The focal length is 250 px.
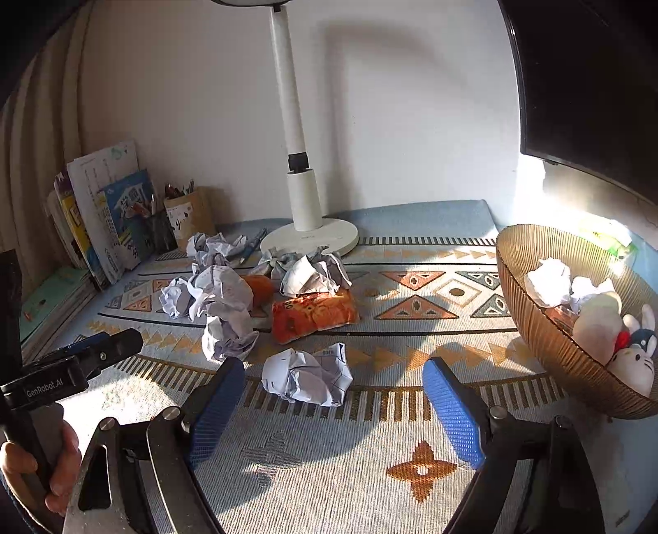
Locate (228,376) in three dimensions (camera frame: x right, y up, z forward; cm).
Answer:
(-4.1, -3.4, 9.1)

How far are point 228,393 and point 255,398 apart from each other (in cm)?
10.7

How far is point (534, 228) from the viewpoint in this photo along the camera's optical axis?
0.225m

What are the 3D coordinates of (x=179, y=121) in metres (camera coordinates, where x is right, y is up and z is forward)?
(-0.329, 0.368, 0.383)

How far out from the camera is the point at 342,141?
1.274 feet

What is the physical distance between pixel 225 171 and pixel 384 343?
1.498ft

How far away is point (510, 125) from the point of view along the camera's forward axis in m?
0.298

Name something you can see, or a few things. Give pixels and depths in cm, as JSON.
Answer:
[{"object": "paper ball", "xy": [308, 374], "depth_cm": 16.0}, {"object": "orange snack packet", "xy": [315, 316], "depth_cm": 23.4}, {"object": "ribbed brown bowl", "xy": [535, 329], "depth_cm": 12.0}]

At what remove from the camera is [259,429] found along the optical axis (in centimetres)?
16.0

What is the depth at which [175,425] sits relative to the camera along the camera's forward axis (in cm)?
6.1

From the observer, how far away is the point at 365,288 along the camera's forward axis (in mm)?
290

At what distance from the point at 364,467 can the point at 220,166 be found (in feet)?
1.785

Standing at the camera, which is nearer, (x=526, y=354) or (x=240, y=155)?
(x=526, y=354)

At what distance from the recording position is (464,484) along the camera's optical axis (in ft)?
0.351

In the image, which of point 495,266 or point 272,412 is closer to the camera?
point 272,412

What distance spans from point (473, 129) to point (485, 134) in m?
0.024

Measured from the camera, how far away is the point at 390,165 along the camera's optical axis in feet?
1.316

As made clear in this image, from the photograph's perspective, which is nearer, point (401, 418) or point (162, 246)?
point (401, 418)
